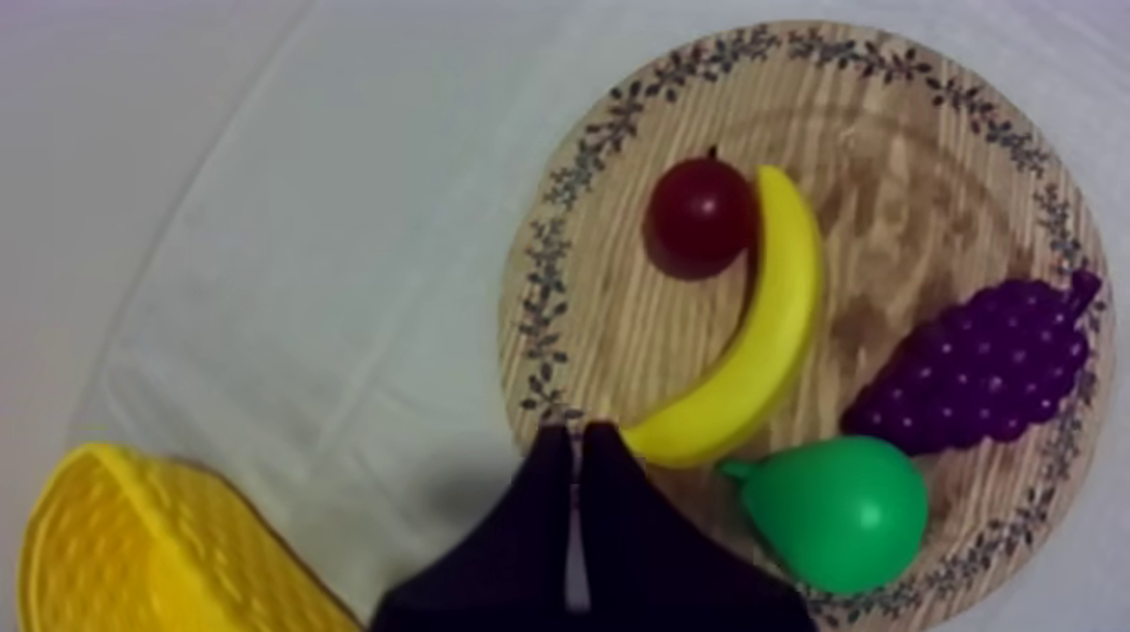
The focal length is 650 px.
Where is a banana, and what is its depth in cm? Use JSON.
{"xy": [767, 320], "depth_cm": 27.9}
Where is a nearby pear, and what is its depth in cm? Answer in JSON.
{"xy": [831, 515], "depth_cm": 23.9}
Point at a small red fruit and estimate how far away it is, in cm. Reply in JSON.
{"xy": [698, 212], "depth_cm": 28.2}
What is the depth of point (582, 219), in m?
0.33
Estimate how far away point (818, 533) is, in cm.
24.2
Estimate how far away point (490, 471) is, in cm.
33.4
